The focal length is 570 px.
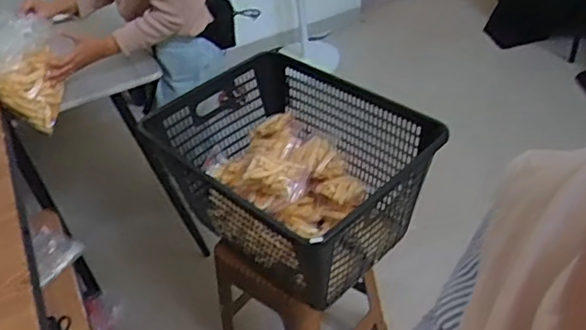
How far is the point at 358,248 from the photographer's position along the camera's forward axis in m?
1.230

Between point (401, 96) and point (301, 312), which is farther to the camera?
point (401, 96)

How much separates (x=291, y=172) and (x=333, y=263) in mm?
218

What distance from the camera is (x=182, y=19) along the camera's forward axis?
1.314m

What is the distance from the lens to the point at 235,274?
1.326m

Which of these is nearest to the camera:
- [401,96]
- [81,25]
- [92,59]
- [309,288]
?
[309,288]

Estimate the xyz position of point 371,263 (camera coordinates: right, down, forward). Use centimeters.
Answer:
(17.7, 22.1, 127.5)

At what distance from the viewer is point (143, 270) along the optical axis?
1.698 metres

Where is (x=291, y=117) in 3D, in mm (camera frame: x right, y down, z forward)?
(-4, -116, 1387)

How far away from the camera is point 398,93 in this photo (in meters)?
2.778

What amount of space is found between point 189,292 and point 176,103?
70.5cm

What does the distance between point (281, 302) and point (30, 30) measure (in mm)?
810

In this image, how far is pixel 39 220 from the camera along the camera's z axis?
1377 millimetres

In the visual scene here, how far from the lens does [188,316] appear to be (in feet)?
5.617

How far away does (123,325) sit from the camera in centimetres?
158.2

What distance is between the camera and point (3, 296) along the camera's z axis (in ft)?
2.726

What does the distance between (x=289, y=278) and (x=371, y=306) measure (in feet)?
1.445

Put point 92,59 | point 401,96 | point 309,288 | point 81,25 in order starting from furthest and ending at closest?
point 401,96 → point 81,25 → point 92,59 → point 309,288

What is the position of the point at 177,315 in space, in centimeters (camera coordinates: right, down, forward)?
(-34.3, 44.9, 168.9)

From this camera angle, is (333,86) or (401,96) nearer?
(333,86)

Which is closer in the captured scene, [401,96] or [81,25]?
[81,25]

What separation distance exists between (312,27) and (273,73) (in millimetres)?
1441

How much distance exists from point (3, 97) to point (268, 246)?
672mm
